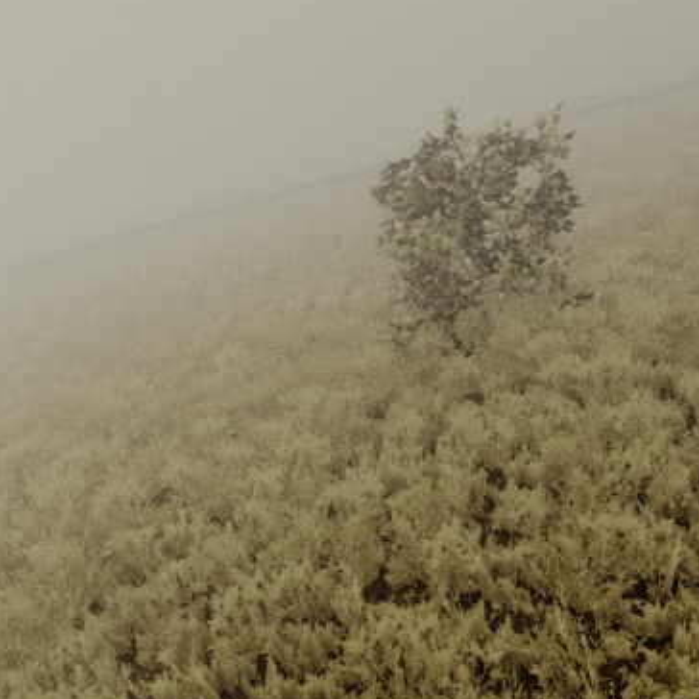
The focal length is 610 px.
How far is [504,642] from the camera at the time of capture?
4.33m

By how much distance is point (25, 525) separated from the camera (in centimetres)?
652

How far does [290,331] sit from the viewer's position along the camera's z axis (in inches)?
427

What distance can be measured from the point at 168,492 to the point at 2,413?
4702 millimetres

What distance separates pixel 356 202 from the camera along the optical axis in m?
25.9

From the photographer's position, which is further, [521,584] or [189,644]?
[521,584]

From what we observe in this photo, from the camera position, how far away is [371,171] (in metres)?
33.3

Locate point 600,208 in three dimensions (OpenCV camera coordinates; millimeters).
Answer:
(5439, -3106, 14645)

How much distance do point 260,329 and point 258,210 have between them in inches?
847

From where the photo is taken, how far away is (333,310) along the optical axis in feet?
40.9

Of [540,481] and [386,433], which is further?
[386,433]

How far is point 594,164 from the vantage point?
21574 mm

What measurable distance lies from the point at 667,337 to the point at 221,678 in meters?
6.51

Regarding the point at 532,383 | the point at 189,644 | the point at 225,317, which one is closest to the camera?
the point at 189,644

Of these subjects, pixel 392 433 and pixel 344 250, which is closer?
pixel 392 433

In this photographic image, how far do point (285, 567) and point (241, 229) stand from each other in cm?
2214

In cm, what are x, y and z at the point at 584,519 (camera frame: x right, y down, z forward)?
(173, 128, 483)

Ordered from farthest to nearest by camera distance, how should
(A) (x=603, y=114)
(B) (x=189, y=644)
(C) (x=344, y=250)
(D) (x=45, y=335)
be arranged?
(A) (x=603, y=114)
(C) (x=344, y=250)
(D) (x=45, y=335)
(B) (x=189, y=644)

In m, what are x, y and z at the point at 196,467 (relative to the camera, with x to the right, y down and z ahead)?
(-1.73, 1.33, 6.68)

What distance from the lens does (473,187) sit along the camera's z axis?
9427 mm
